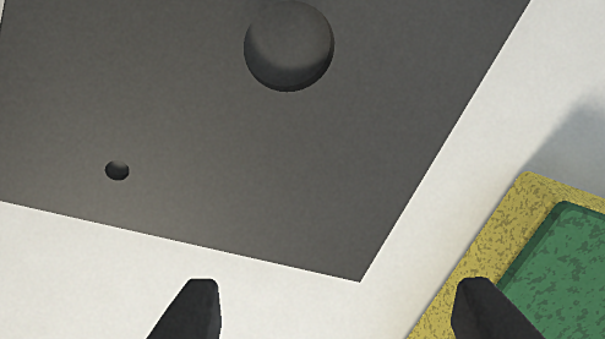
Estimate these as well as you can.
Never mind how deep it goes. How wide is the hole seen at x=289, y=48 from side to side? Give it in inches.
approx. 1.1 in
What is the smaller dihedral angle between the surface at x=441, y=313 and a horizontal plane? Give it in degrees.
approx. 90 degrees
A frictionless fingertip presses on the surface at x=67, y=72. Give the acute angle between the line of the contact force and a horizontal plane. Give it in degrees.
approx. 90 degrees
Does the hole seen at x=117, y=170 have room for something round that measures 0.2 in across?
yes
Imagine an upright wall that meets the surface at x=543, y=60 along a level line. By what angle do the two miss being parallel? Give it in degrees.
approx. 90 degrees
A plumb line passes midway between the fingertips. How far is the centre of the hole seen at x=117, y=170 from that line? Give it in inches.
approx. 2.4 in
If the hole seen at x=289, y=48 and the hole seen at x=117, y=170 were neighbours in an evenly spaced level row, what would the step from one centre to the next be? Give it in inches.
approx. 2.7 in
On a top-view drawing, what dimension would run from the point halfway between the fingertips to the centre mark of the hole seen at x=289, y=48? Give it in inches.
approx. 1.9 in
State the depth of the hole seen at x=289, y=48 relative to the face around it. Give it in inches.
approx. 0.2 in
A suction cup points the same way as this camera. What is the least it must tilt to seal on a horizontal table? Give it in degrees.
approx. 32 degrees
